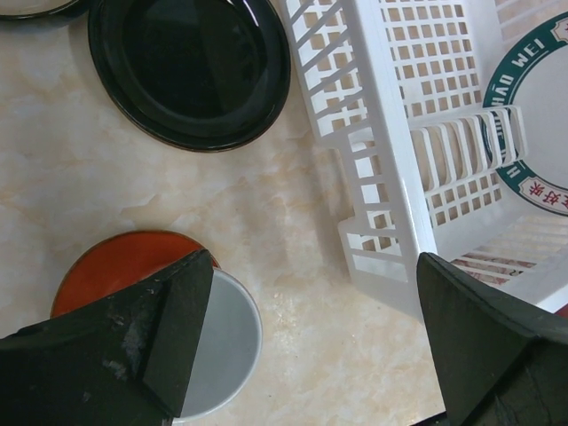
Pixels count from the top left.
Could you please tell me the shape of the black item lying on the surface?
Round
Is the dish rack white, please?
Yes, it is
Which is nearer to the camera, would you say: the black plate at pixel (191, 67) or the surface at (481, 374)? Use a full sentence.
In the depth comparison of the black plate at pixel (191, 67) and the surface at (481, 374), the closer one is the surface at (481, 374).
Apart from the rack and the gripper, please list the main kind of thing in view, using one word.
Plates
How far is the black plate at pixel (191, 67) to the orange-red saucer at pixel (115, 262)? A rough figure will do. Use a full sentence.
The estimated distance from the orange-red saucer at pixel (115, 262) to the black plate at pixel (191, 67) is 6 in.
